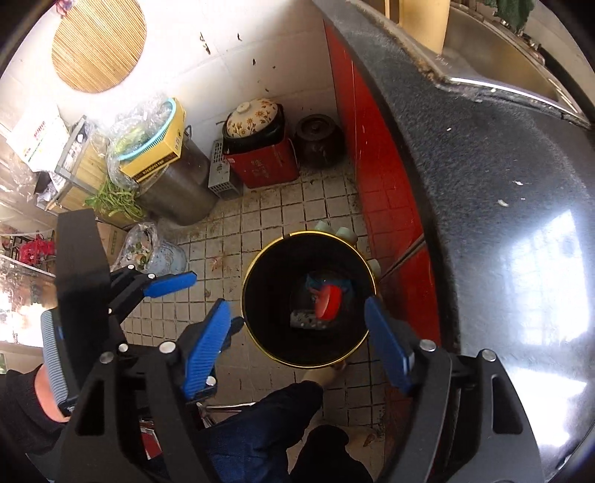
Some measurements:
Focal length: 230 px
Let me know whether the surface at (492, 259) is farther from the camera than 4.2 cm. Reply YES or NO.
YES
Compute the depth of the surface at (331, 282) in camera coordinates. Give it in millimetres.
572 mm, roughly.
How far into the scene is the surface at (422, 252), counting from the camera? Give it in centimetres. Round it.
The surface at (422, 252) sits about 24 cm away.
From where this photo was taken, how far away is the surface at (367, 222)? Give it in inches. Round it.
29 in or so.
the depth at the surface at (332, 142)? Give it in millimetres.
I'd estimate 857 mm.
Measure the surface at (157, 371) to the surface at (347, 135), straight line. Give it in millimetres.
Close to 898 mm.
